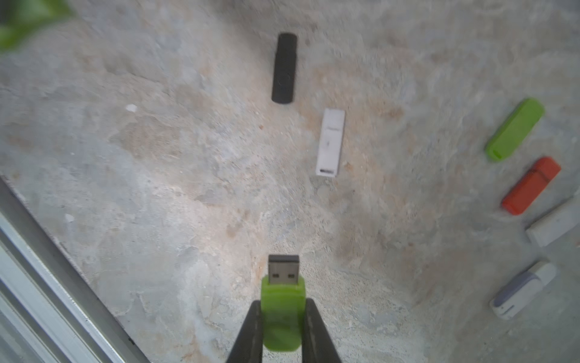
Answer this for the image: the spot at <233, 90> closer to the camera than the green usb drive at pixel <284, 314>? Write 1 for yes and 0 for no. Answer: 0
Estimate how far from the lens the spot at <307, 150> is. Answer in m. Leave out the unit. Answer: 0.190
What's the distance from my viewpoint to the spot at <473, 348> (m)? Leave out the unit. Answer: 0.202
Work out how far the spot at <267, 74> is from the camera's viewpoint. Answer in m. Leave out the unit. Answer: 0.186
